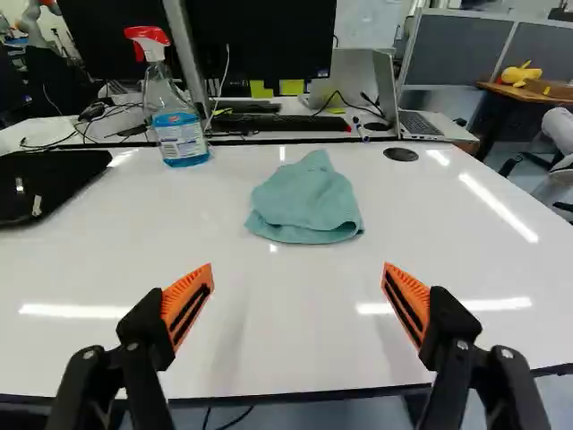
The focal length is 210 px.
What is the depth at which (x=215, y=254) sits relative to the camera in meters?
0.312

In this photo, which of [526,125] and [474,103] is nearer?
[474,103]

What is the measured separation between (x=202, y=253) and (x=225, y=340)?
13.7 centimetres

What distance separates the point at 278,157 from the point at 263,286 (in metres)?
0.399

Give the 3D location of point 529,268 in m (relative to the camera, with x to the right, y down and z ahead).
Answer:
(0.332, 0.064, 0.293)

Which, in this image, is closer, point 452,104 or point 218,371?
point 218,371

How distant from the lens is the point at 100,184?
0.468 m

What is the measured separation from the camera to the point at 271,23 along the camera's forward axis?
576 mm

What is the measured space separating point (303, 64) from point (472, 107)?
2.113m

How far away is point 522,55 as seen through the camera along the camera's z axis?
146.9 cm

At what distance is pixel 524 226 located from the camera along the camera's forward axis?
36.2 centimetres

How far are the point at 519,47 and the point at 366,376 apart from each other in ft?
7.887

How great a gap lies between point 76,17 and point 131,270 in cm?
63.9

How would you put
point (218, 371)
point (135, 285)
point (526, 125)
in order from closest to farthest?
1. point (218, 371)
2. point (135, 285)
3. point (526, 125)

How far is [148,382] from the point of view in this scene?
0.089 meters

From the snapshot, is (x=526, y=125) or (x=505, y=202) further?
(x=526, y=125)

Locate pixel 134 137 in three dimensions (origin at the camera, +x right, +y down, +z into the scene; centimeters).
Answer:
(-51.2, -27.3, 67.6)

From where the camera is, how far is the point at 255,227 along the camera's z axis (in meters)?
0.347

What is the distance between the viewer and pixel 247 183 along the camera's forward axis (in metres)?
0.472

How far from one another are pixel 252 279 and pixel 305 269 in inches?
2.83

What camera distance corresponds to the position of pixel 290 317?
23.8 cm

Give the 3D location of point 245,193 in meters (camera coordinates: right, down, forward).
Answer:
(-0.101, -0.062, 0.441)

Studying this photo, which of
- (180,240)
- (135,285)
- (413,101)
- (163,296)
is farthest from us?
(413,101)
